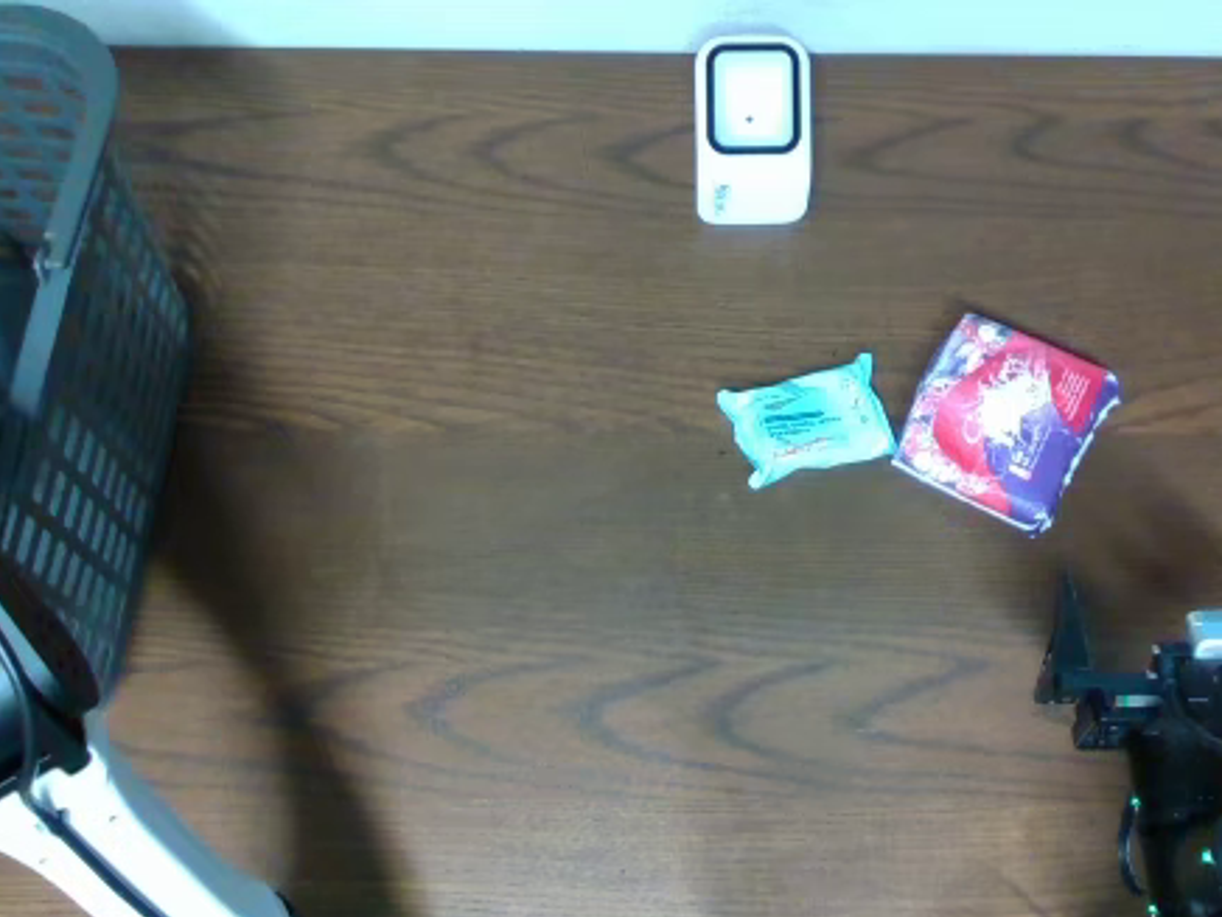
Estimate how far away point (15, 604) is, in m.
0.528
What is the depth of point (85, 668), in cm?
57.1
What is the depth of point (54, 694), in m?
0.524
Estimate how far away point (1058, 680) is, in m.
0.707
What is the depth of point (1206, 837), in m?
0.610
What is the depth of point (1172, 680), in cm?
70.0
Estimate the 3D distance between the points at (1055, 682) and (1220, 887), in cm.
13.9
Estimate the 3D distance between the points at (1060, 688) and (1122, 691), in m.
0.033
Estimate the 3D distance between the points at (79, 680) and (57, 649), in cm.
1.6
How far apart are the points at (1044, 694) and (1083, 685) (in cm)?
2.9
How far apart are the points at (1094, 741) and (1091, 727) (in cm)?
3.0
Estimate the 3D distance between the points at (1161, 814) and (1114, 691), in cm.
6.9
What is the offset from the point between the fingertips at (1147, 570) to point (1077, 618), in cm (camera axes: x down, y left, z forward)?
2.6, 5.2, -3.2
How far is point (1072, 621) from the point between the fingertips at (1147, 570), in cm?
7.0
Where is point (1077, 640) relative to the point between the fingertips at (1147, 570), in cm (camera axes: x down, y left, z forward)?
3.7, 5.6, -4.4
